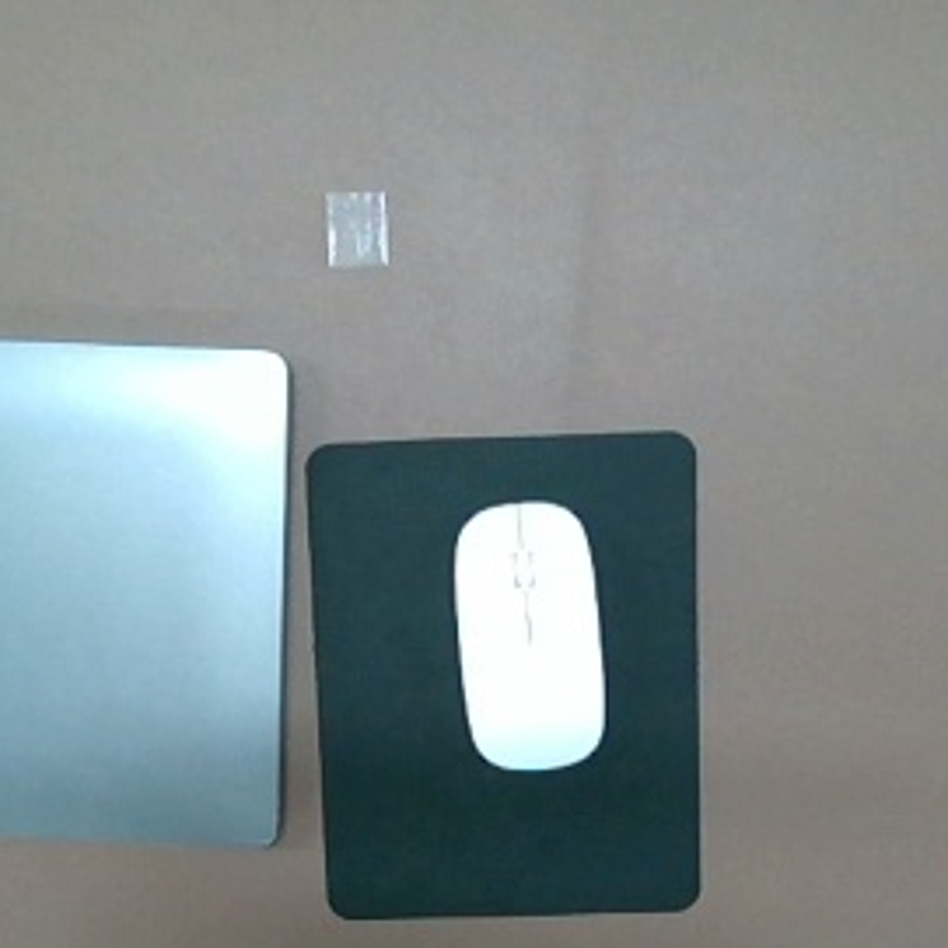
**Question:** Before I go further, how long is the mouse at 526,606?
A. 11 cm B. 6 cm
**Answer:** A. 11 cm

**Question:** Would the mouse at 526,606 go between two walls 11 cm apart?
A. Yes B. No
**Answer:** A. Yes

